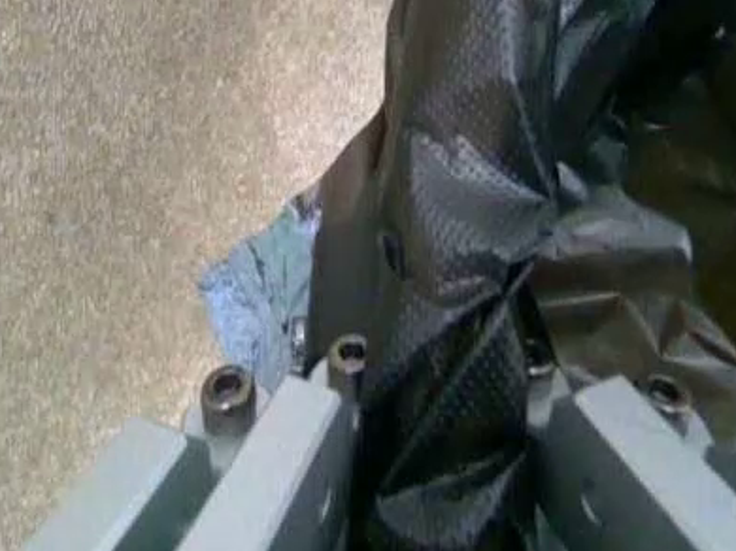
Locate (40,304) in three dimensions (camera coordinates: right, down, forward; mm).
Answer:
(-204, 14, 375)

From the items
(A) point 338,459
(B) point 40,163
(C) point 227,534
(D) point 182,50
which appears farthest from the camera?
(D) point 182,50

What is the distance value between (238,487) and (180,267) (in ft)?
1.30

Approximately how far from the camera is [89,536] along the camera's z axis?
7.0 centimetres

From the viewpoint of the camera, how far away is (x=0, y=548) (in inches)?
15.25

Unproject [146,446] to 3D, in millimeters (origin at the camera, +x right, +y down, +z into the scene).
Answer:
(-29, 17, 81)

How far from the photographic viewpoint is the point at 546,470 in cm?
9.5

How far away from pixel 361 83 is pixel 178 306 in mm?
235

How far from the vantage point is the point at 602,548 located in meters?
0.08

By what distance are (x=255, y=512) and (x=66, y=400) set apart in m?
0.38

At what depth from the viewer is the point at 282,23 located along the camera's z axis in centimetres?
48.0

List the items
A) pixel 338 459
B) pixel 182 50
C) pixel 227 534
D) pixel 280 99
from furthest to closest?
1. pixel 280 99
2. pixel 182 50
3. pixel 338 459
4. pixel 227 534

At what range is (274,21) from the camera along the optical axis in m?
0.47

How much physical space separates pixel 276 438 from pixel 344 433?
12 millimetres

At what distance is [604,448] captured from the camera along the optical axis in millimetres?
80

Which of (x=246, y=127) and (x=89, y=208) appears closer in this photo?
(x=89, y=208)

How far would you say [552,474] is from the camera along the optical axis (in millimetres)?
93

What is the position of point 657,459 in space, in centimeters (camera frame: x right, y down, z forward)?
(3.5, 1.7, 7.7)

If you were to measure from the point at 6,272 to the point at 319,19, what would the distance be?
284mm

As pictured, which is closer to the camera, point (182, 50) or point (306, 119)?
point (182, 50)

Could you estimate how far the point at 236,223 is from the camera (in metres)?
0.48

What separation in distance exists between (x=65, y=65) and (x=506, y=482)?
0.35 meters

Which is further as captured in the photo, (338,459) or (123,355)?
(123,355)
